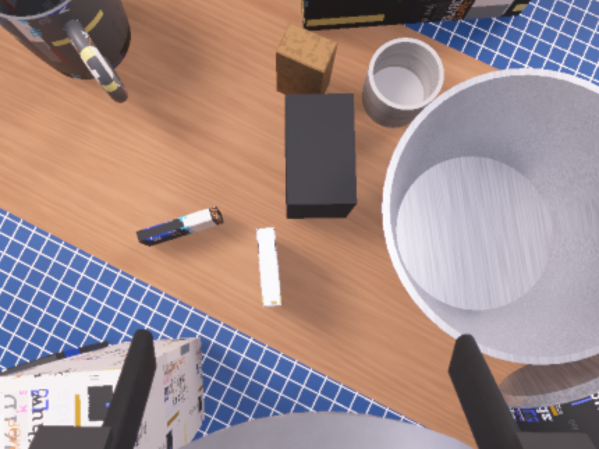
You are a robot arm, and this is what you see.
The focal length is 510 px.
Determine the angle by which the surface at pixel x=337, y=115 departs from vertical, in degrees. 90°.
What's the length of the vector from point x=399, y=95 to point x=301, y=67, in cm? 7.9 cm.
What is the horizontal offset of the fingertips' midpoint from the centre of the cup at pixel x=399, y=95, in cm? 16.5 cm.
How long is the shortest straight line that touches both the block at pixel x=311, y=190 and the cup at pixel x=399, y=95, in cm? 1.5 cm.
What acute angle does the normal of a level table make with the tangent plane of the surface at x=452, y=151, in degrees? 15°.
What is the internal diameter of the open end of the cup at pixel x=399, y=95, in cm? 4.0 cm.
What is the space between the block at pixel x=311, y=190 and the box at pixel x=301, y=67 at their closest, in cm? 1.0 cm.
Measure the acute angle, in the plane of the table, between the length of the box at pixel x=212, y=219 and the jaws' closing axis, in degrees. 19°.
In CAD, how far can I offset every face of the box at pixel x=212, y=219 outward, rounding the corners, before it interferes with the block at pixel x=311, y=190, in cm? 4.1 cm.
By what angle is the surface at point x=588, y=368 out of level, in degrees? 90°.
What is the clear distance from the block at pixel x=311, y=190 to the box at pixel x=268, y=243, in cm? 1.5 cm.
